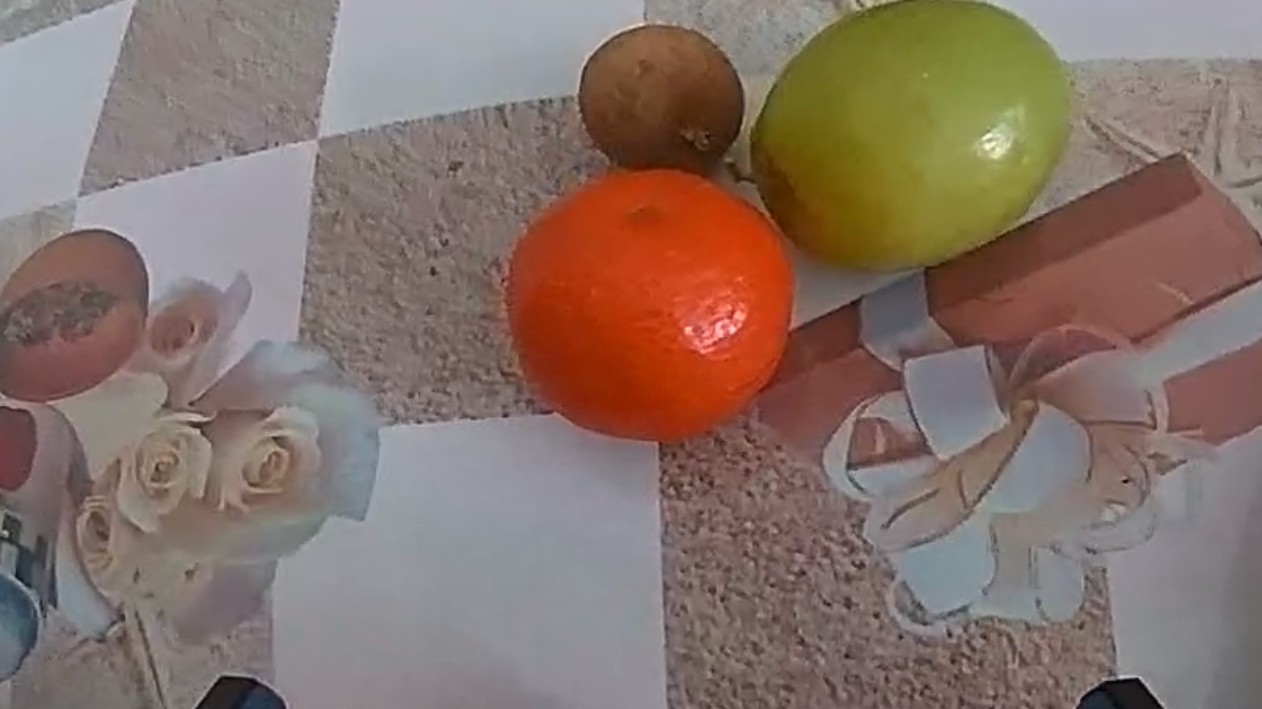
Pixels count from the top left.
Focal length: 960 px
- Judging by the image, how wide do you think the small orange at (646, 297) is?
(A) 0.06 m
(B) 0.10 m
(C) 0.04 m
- (C)
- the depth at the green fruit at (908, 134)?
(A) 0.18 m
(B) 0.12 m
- (B)
